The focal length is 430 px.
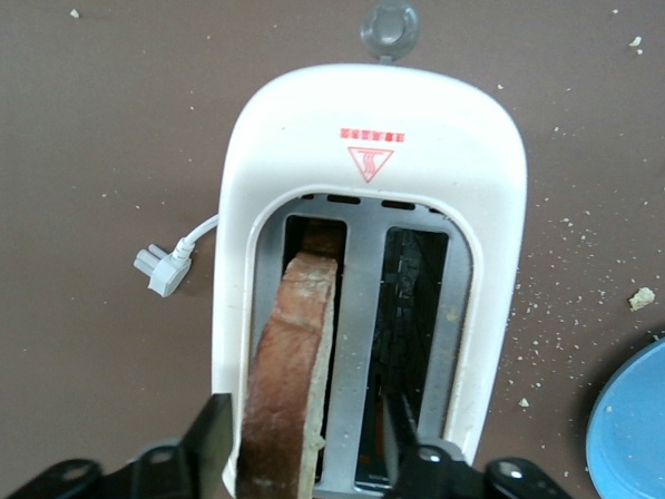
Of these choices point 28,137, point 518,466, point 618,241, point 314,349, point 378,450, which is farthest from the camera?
point 28,137

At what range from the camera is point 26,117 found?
0.340m

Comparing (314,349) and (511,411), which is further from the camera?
(511,411)

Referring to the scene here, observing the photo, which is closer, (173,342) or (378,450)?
(378,450)

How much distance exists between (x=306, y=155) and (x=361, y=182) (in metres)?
0.024

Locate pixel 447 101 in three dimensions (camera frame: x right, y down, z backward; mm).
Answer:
(43, -55, -161)

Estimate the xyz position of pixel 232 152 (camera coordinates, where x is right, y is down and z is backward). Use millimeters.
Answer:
(-40, -39, -174)

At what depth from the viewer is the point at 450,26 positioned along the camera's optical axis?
0.982ft

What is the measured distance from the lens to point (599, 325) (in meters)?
0.338

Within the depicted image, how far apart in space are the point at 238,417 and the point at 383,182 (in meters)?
0.125

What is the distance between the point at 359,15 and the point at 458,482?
0.975 ft

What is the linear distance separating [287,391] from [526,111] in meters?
0.277

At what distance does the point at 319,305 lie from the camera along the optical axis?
14.7cm

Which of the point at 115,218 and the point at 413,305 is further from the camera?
the point at 115,218

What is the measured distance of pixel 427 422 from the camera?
0.637ft

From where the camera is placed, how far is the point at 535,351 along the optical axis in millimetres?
348

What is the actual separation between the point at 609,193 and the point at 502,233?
201 millimetres

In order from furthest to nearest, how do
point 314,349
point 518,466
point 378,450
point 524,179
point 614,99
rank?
point 614,99
point 378,450
point 524,179
point 314,349
point 518,466

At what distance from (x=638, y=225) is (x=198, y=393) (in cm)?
38.4

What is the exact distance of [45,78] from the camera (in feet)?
1.088

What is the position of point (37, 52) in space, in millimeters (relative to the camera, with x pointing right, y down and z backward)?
(-225, -150, -328)

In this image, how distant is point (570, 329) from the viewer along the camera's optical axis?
0.341 m

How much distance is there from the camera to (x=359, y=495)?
208 mm
